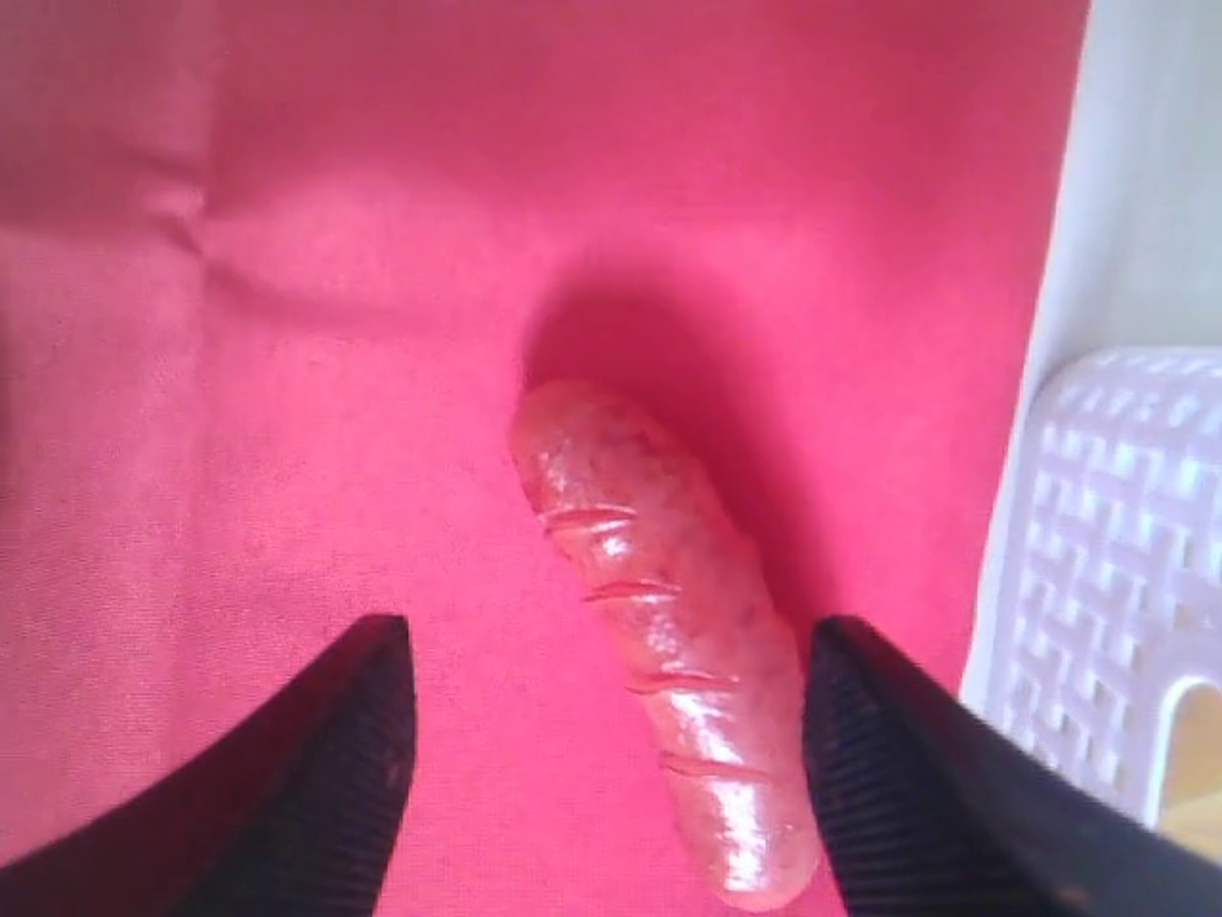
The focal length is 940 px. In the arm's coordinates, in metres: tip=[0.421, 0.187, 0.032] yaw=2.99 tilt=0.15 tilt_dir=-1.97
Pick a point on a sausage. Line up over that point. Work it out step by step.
Sausage: pixel (621, 497)
Where the gripper would land: (610, 614)
Offset right in the picture ~ 0.001 m
Offset up in the picture ~ 0.017 m
Picture right, in the arm's axes = (cos(yaw), sin(yaw)) = (cos(2.99), sin(2.99)) = (-0.989, 0.151)
Picture up, in the arm's axes = (-sin(yaw), cos(yaw)) = (-0.151, -0.989)
Move = offset right * picture right + offset up * picture up = 0.001 * (-0.989, 0.151) + 0.017 * (-0.151, -0.989) = (-0.004, -0.017) m
Goal = tip + move = (0.421, 0.187) + (-0.004, -0.017) = (0.417, 0.170) m
Distance to move = sqrt((-0.004)**2 + (-0.017)**2) = 0.017 m
Lined up before moving (within 0.02 m)? 0.017 < 0.02, so yes
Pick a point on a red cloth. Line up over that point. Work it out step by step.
Red cloth: pixel (302, 228)
Where the gripper would land: (610, 614)
Offset right in the picture ~ -0.049 m
Offset up in the picture ~ 0.055 m
Picture right, in the arm's axes = (cos(yaw), sin(yaw)) = (cos(2.99), sin(2.99)) = (-0.989, 0.151)
Picture up, in the arm's axes = (-sin(yaw), cos(yaw)) = (-0.151, -0.989)
Move = offset right * picture right + offset up * picture up = -0.049 * (-0.989, 0.151) + 0.055 * (-0.151, -0.989) = (0.040, -0.062) m
Goal = tip + move = (0.421, 0.187) + (0.040, -0.062) = (0.461, 0.125) m
Distance to move = sqrt(0.040**2 + (-0.062)**2) = 0.074 m
Lined up before moving (within 0.02 m)? 0.074 >= 0.02, so no
